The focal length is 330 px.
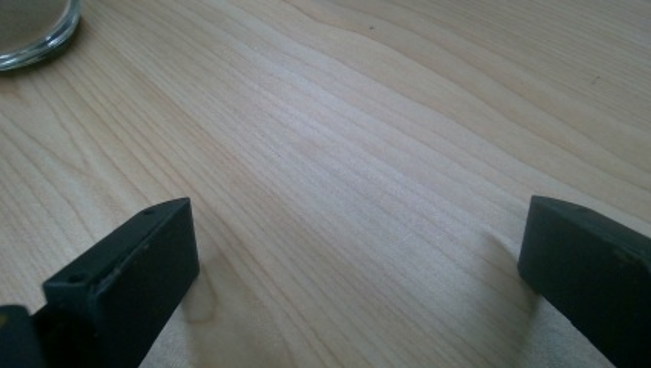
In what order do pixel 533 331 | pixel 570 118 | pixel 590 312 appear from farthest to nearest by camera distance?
1. pixel 570 118
2. pixel 533 331
3. pixel 590 312

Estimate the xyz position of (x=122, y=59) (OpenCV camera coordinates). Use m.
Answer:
(-0.110, -0.068, 0.180)

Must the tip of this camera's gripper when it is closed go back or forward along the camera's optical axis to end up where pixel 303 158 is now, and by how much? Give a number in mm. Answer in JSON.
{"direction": "forward", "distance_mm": 37}

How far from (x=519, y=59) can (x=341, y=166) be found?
11.8cm

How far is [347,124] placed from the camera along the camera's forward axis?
0.519 feet

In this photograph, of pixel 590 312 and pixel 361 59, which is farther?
pixel 361 59

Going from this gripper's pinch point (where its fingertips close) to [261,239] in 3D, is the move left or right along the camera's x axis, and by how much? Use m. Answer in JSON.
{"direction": "left", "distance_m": 0.034}

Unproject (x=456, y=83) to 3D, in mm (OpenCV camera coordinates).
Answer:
(67, -51, 170)

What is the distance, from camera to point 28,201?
0.140 metres

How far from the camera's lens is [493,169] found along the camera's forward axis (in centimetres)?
14.6

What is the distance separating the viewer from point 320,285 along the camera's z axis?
0.123 meters

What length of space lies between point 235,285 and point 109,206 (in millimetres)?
65

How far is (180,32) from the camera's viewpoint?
0.190 meters

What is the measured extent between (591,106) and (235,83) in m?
0.177

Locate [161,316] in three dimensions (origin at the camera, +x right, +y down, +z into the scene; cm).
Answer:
(-3.7, 3.0, 7.5)

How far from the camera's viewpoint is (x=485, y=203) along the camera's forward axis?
0.138 meters

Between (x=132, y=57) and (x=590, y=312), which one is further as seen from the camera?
(x=132, y=57)

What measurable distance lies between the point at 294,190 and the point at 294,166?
0.012m

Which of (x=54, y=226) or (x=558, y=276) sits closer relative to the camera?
(x=558, y=276)

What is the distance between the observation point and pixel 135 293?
65mm

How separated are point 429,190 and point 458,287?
0.132 ft

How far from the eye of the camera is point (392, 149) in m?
0.151

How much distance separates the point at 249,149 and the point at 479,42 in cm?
14.0

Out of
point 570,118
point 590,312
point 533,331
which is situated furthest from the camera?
point 570,118

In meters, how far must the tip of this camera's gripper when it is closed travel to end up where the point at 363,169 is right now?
0.038

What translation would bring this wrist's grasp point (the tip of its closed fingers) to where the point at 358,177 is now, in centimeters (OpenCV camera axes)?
(0.6, -0.9, 3.2)

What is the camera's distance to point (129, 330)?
0.064 m
